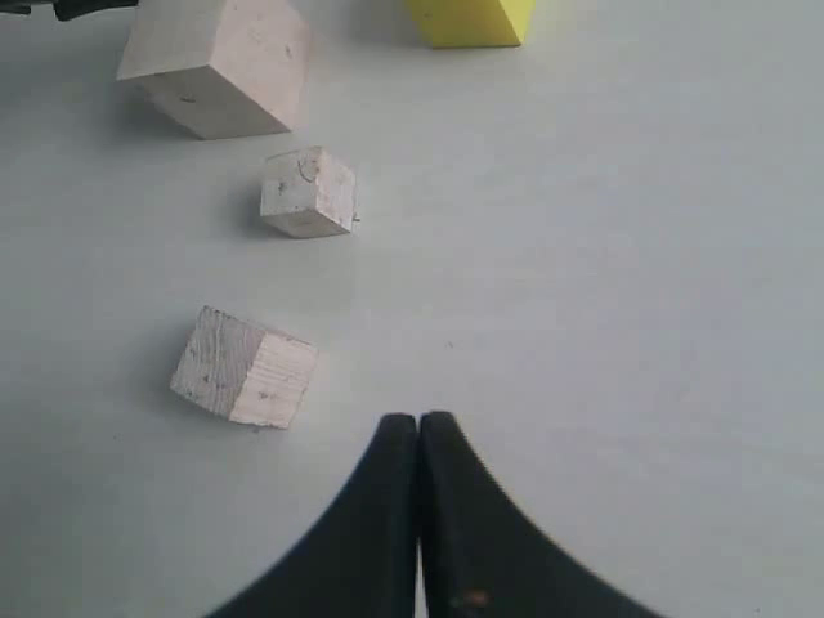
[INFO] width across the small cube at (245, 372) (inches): 2
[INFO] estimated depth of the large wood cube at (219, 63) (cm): 36
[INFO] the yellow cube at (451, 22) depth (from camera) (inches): 14
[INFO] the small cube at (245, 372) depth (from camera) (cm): 33
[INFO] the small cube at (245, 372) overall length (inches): 3
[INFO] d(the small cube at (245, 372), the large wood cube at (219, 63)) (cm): 17
